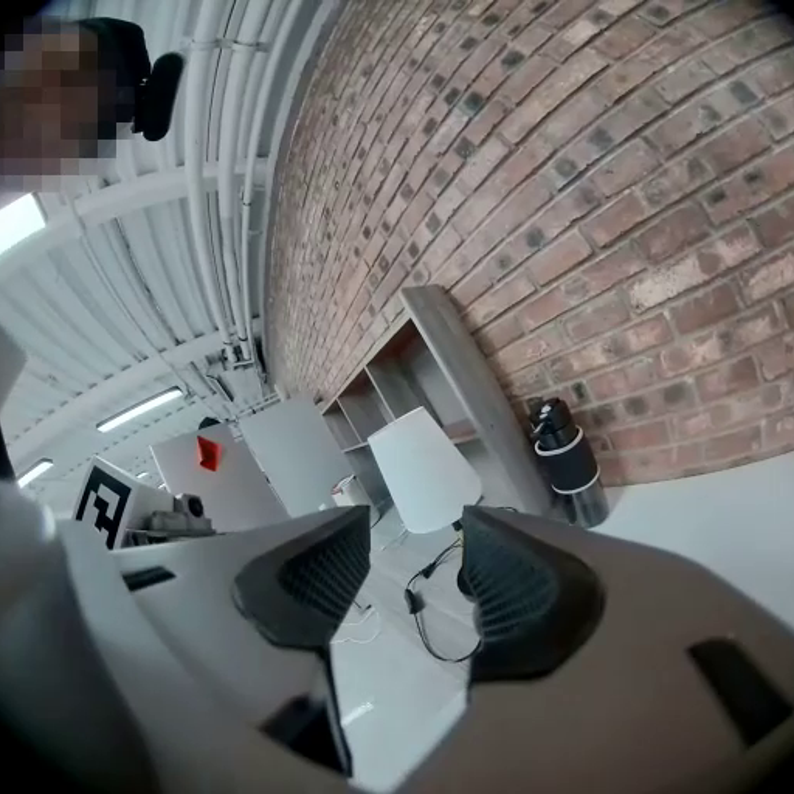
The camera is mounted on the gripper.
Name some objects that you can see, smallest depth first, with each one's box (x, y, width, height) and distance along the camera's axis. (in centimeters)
white chair: [368, 408, 114, 125], 34.3 cm
black metal water bottle: [530, 399, 79, 128], 34.5 cm
gray wooden shelf: [321, 285, 230, 230], 63.8 cm
white partition panel: [152, 425, 136, 107], 104.4 cm
white partition panel: [239, 399, 115, 119], 138.5 cm

